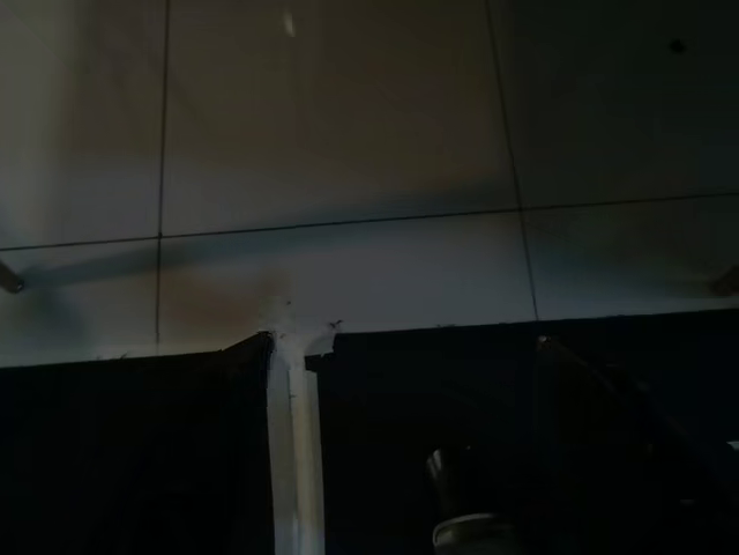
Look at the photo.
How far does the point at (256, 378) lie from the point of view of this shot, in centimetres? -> 9.6 centimetres
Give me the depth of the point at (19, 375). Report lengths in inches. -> 23.5 inches
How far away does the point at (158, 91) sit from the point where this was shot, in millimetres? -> 738 millimetres
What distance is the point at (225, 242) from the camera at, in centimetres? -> 65.8 centimetres
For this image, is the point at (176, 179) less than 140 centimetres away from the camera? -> yes
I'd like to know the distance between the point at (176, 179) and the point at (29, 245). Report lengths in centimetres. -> 22.0 centimetres
